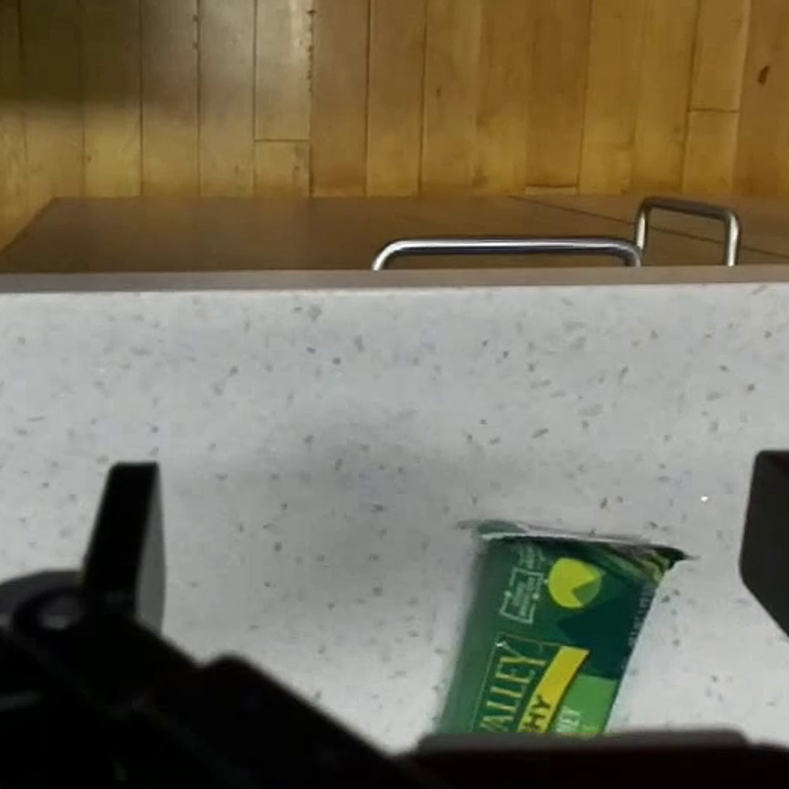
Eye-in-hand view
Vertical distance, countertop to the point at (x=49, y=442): 0 mm
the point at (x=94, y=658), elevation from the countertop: 179 mm
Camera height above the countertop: 276 mm
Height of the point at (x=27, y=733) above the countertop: 178 mm
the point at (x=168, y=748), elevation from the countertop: 195 mm
